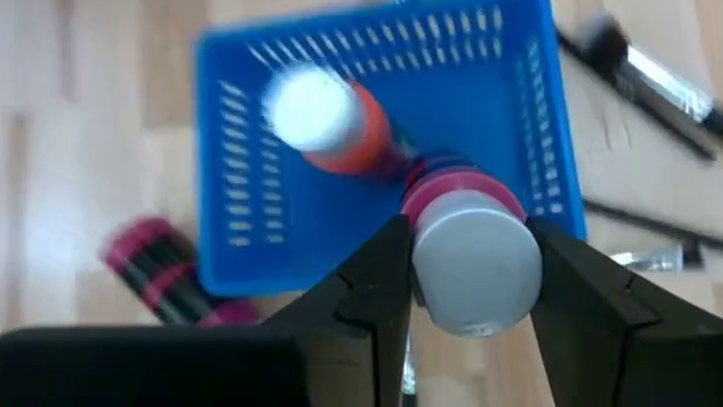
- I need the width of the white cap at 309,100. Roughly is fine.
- 31 mm
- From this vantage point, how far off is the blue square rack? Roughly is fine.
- 225 mm
